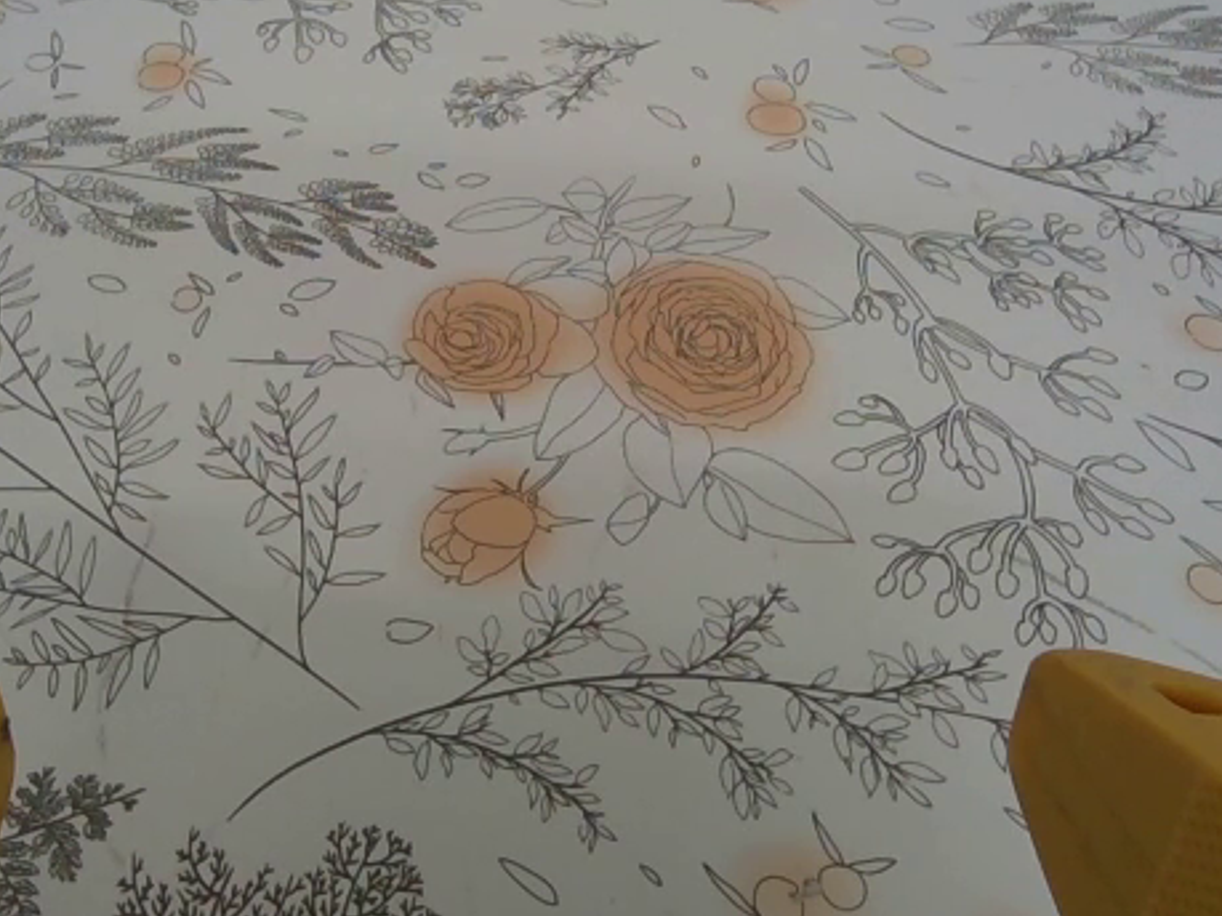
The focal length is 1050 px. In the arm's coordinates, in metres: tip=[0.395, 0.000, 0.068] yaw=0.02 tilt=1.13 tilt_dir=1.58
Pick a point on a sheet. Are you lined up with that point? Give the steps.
Sheet: pixel (501, 264)
Going straight down, the gripper lands at: (496, 864)
Gap right in the image ≈ 0.001 m
Gap up in the image ≈ 0.106 m
Image right, in the arm's axes = (cos(yaw), sin(yaw)) = (cos(0.02), sin(0.02)) = (1.000, 0.020)
Image up, in the arm's axes = (-sin(yaw), cos(yaw)) = (-0.020, 1.000)
Move = gap right × image right + gap up × image up = 0.001 × (1.000, 0.020) + 0.106 × (-0.020, 1.000) = (-0.001, 0.106) m
Target = tip + move = (0.395, 0.000) + (-0.001, 0.106) = (0.394, 0.106) m
Length of the move = √((-0.001)² + 0.106²) = 0.106 m
Lined up (within 0.02 m)? 0.106 ≥ 0.02, so no
